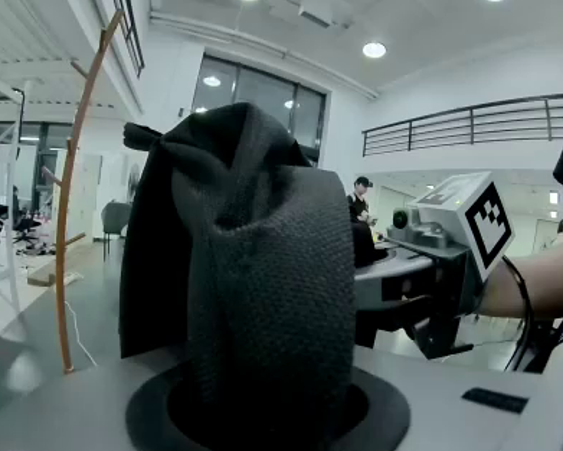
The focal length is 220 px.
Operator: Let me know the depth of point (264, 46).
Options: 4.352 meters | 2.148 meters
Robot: 4.352 meters
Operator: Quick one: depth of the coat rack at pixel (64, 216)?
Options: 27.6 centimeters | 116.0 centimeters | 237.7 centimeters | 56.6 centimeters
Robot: 56.6 centimeters
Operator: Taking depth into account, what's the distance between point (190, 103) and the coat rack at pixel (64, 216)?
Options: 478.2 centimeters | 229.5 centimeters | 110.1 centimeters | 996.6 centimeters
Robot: 478.2 centimeters
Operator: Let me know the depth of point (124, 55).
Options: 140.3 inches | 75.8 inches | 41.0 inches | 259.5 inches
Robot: 75.8 inches
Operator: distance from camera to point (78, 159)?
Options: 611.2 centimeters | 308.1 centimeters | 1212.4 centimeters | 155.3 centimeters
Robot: 308.1 centimeters
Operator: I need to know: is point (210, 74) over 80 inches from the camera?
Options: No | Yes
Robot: Yes
